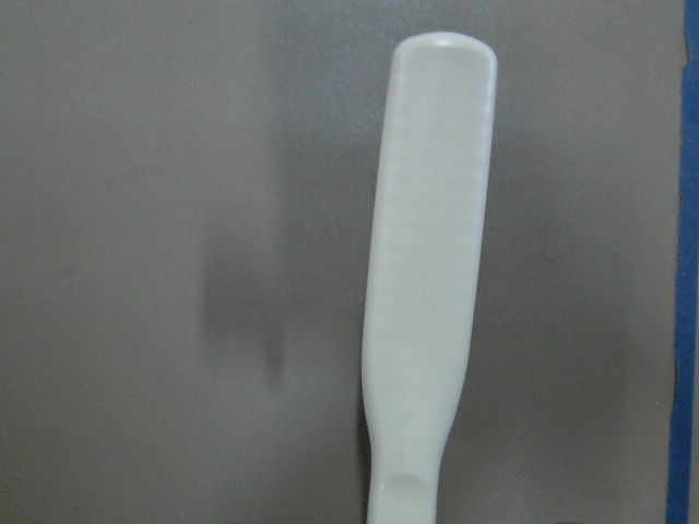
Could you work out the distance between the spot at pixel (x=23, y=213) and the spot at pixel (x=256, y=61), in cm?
13.7 centimeters.
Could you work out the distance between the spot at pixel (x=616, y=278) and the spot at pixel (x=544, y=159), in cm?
6.5 centimeters.
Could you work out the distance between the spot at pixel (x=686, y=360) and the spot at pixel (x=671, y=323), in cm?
1.9 centimeters.
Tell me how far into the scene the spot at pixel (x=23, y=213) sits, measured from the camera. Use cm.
24.9 centimeters.
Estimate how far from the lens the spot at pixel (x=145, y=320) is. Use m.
0.245 meters.
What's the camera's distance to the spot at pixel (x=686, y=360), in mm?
234 millimeters.
